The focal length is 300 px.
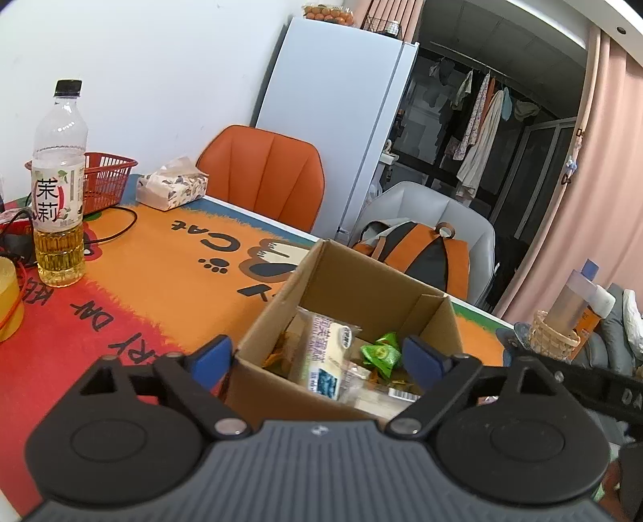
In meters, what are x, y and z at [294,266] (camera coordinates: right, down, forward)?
(-0.039, -0.003, 0.486)

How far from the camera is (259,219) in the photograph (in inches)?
24.50

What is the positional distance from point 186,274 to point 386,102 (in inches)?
39.54

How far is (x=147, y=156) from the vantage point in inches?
28.26

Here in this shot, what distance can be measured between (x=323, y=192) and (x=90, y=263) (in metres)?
0.867

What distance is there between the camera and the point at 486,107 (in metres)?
2.014

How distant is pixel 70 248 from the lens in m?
0.246

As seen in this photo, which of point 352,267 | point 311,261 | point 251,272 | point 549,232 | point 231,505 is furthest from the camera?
point 549,232

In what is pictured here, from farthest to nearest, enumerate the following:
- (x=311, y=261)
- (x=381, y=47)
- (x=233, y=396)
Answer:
(x=381, y=47), (x=311, y=261), (x=233, y=396)

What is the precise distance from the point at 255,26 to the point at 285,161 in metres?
0.565

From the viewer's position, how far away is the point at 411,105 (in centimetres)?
291.6

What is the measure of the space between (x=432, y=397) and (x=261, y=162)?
111.0 cm

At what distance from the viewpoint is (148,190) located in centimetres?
49.0

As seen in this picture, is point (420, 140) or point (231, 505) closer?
point (231, 505)

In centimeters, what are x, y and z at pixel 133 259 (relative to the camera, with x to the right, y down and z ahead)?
(-25.1, -1.2, 35.1)

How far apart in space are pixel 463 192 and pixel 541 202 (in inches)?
29.44

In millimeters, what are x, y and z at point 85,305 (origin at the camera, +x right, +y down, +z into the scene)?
(-249, 40, 247)

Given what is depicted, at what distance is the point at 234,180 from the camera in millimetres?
1040

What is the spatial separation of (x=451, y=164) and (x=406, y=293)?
118.54 inches

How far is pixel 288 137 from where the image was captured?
3.630 feet

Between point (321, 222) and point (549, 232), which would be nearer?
point (321, 222)

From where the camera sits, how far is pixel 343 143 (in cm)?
109.6

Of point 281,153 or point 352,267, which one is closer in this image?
point 352,267
